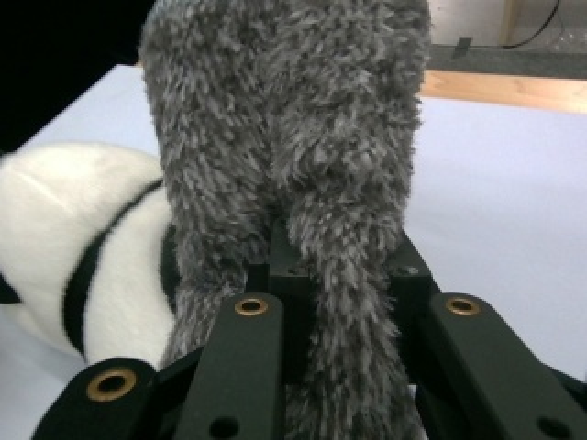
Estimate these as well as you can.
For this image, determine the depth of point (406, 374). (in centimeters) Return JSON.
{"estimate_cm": 7.7}

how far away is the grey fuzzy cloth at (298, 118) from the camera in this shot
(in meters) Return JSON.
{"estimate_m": 0.085}

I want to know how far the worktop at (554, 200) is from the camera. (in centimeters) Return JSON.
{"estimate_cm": 26.3}

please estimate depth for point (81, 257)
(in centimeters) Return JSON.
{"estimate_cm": 17.4}

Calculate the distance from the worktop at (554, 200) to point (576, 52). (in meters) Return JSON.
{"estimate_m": 1.377}

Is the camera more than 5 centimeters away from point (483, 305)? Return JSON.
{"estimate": true}

